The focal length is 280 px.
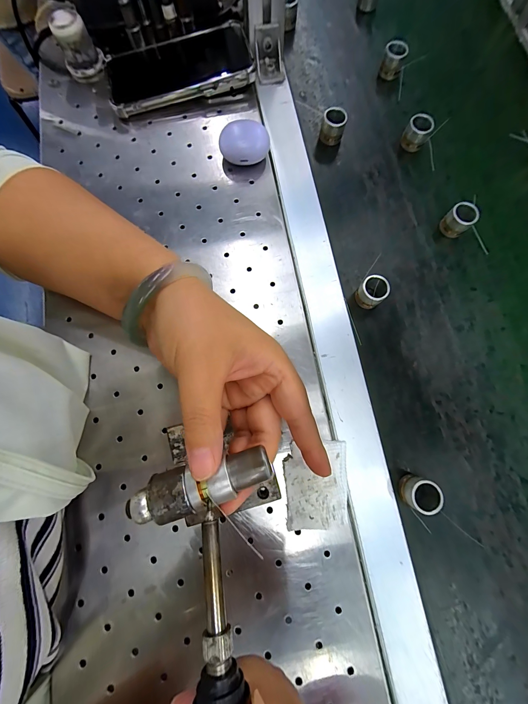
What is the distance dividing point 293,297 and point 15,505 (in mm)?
239

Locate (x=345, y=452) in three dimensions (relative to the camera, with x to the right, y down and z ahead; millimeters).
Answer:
(68, 84, 232)

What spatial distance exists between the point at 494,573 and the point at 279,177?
406 millimetres

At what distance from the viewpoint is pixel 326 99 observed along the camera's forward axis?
321 mm

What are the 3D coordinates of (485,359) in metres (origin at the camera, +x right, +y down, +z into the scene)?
(0.208, 0.007, 0.262)

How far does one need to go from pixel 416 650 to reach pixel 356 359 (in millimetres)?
219

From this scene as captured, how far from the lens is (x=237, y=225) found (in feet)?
0.943

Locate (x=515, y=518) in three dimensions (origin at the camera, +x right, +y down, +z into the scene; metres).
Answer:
(0.209, 0.139, 0.231)

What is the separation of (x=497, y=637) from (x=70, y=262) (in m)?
0.429

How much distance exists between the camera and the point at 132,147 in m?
0.308

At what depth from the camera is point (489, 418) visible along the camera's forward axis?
249mm

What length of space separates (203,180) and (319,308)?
189 millimetres

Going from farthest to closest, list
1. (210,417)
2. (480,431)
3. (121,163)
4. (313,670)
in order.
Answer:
(121,163), (480,431), (313,670), (210,417)

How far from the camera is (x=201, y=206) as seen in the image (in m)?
0.293

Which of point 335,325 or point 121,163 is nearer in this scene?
point 335,325

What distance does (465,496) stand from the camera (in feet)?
0.767

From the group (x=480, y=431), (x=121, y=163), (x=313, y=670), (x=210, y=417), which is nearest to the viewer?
(x=210, y=417)

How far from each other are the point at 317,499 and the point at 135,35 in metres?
0.524

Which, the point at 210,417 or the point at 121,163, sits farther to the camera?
the point at 121,163

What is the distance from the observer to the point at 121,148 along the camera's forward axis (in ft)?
1.009

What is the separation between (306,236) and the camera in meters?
0.283

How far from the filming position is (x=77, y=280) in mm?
211

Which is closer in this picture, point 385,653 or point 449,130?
point 385,653
